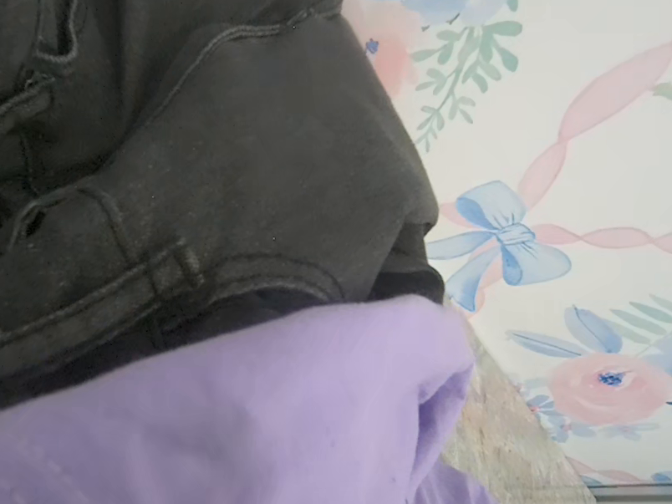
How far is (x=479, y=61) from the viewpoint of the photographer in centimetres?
47.8

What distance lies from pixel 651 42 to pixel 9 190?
459 mm

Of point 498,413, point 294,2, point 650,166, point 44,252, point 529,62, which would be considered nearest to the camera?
point 44,252

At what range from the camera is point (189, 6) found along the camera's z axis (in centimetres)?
20.3

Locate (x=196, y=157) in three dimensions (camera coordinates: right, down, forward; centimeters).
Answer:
(-3.8, -2.4, 14.5)

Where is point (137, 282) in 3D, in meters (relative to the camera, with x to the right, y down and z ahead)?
(-0.046, 0.007, 0.124)

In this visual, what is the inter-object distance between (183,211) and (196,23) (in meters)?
0.10

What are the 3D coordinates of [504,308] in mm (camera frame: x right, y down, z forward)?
(171, 56, 685)

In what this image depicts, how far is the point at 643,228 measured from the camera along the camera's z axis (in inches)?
23.22

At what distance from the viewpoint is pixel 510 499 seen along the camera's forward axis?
0.61m

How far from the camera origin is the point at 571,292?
2.160 feet

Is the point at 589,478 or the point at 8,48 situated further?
the point at 589,478

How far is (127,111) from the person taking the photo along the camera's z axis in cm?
18.3

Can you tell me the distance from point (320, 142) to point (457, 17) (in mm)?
327

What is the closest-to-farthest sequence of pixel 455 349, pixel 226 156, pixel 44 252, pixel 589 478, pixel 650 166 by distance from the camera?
pixel 44 252 → pixel 226 156 → pixel 455 349 → pixel 650 166 → pixel 589 478

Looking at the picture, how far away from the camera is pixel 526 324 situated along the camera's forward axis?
0.70 meters

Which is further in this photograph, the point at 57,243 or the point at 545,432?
the point at 545,432

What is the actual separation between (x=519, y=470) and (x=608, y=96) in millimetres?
363

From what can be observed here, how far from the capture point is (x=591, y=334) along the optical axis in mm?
704

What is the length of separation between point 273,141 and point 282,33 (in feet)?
0.23

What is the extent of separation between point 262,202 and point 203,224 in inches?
0.66

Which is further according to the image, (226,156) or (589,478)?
(589,478)

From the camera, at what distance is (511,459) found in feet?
2.13
